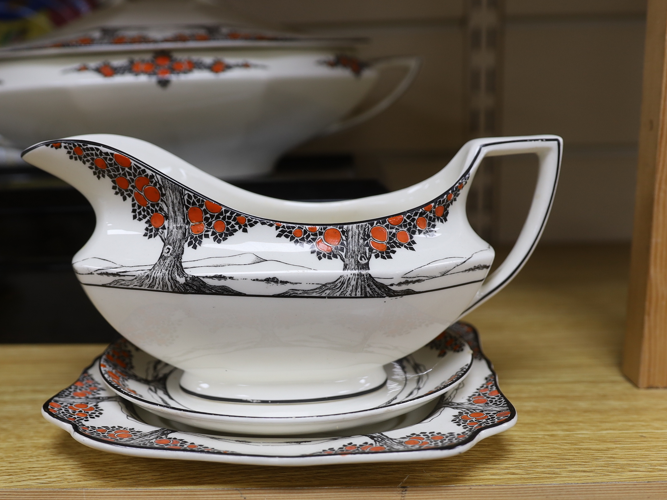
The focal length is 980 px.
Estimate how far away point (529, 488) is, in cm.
34.7
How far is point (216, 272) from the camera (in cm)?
35.5
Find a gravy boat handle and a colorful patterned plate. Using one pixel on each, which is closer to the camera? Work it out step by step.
Gravy boat handle: pixel (535, 211), depth ≈ 39.7 cm
Colorful patterned plate: pixel (371, 444), depth ≈ 34.0 cm
Compare the depths: 34.0 < 39.7
Closer to the camera: colorful patterned plate
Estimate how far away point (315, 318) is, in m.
0.359
